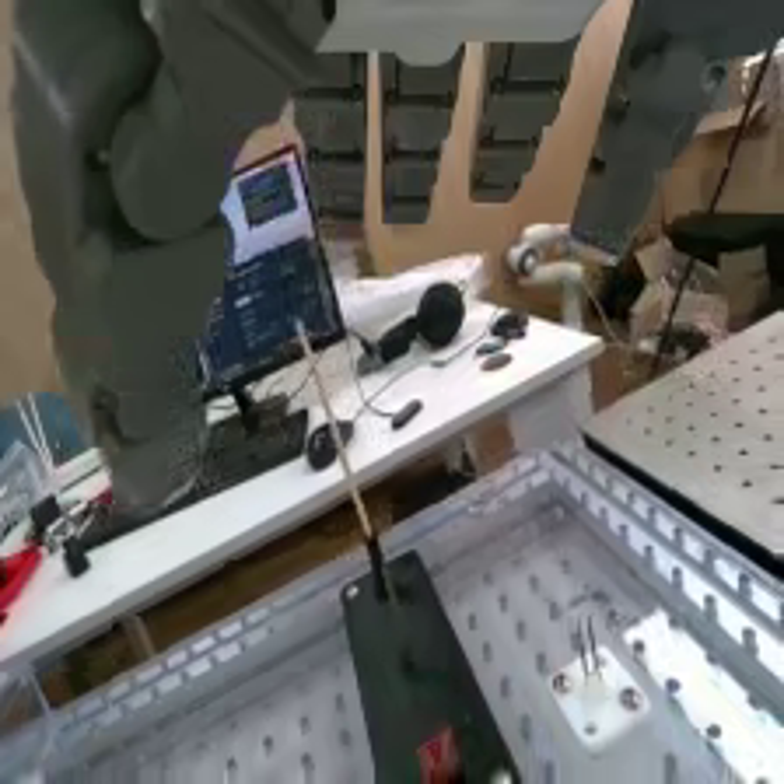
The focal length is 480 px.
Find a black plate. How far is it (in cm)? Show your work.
Pixel: (418, 673)
Edges: (357, 688), (470, 665)
Apparent span = sqrt((470 - 357)^2 + (688 - 665)^2) = 115 px
Real span ≈ 7.3 cm
Depth = focal length * real span / apparent span = 480 * 7.3 / 115 = 30.5 cm
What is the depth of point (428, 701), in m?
0.28
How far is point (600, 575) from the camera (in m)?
0.33
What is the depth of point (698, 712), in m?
0.24
